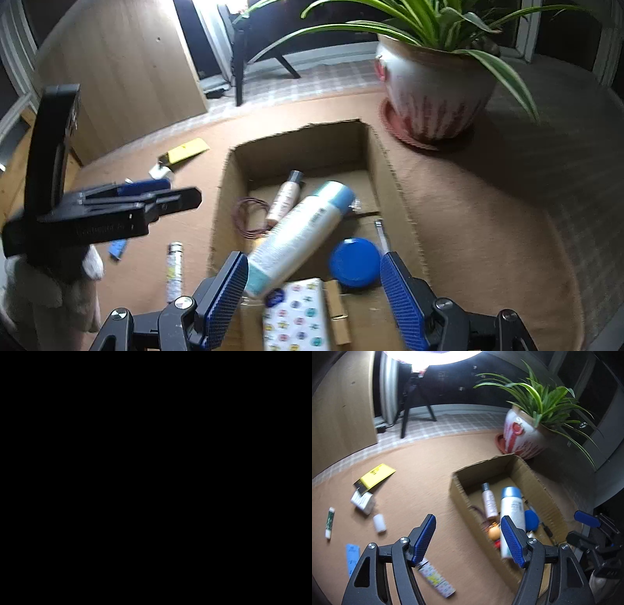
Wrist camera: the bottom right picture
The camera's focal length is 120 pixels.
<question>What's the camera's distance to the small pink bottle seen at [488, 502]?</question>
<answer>22.2 centimeters</answer>
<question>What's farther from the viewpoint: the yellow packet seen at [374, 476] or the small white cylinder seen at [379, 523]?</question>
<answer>The yellow packet</answer>
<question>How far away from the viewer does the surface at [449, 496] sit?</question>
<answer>23.8 centimeters</answer>
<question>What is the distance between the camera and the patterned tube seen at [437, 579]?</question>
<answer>14.0 centimeters</answer>
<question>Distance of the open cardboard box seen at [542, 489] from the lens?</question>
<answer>23.3 centimeters</answer>
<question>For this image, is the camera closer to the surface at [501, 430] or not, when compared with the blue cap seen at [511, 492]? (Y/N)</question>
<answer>N</answer>
